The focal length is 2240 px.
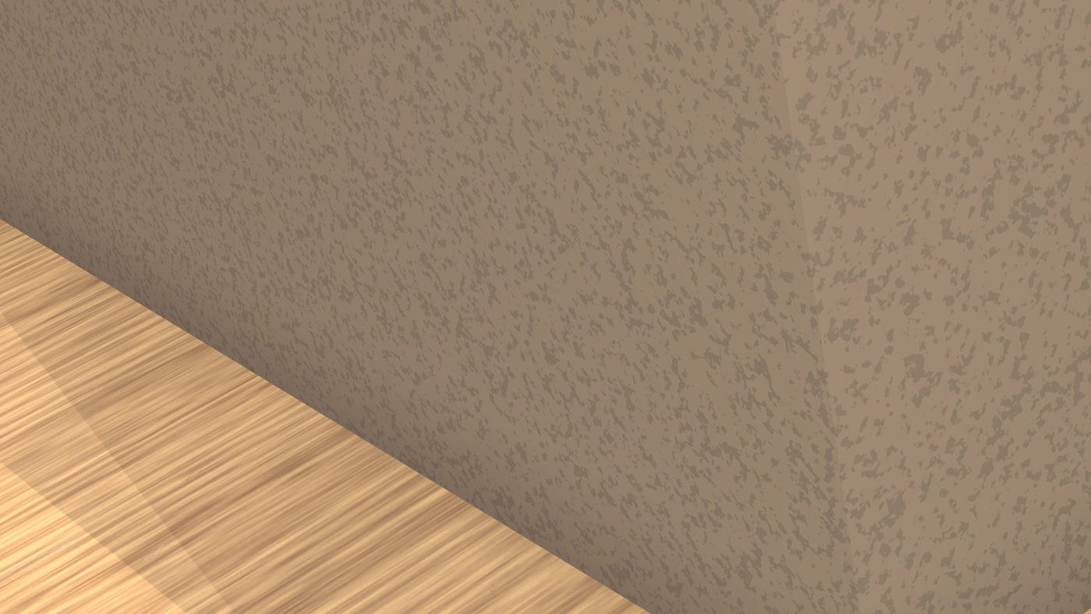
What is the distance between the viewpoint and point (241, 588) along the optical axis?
580 millimetres

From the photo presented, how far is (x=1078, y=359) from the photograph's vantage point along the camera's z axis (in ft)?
1.567

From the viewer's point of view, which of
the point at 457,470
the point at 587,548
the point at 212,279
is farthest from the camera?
the point at 212,279

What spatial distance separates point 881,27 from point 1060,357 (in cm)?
9.7

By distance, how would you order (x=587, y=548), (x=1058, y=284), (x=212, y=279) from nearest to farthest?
(x=1058, y=284) < (x=587, y=548) < (x=212, y=279)

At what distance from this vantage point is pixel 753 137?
1.377 feet

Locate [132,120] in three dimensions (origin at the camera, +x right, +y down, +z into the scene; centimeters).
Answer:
(-12.4, -5.6, 67.6)

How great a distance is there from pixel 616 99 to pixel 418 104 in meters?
0.082

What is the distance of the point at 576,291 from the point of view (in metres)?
0.499

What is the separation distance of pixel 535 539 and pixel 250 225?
13.3cm

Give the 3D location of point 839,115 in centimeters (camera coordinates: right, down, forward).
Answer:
(5.4, -3.5, 41.5)

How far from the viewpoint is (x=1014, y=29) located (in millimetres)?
437

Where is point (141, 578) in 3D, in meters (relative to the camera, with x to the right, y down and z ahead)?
(-0.107, 0.072, 0.593)

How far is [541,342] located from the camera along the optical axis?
522 millimetres

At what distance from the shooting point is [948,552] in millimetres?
470

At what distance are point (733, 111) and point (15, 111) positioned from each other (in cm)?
40.4

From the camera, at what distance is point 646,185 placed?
0.457 metres

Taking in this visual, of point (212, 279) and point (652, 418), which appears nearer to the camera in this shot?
point (652, 418)

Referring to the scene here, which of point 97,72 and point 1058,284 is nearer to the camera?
point 1058,284

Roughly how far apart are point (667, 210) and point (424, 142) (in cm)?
9.3

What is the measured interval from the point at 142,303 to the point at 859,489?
1.155 feet

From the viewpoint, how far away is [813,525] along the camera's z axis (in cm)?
45.9
